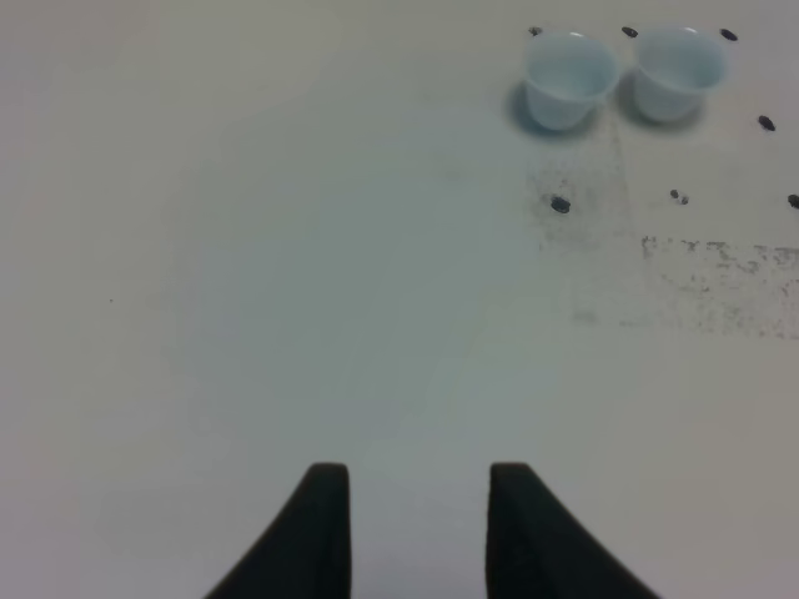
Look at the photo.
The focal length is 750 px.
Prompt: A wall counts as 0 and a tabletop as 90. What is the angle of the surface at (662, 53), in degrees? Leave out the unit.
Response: 43

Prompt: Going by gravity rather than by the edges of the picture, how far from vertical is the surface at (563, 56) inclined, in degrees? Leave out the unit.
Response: 34

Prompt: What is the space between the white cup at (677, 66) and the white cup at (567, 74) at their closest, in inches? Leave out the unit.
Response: 0.7

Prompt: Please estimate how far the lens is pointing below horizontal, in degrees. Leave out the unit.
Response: 59

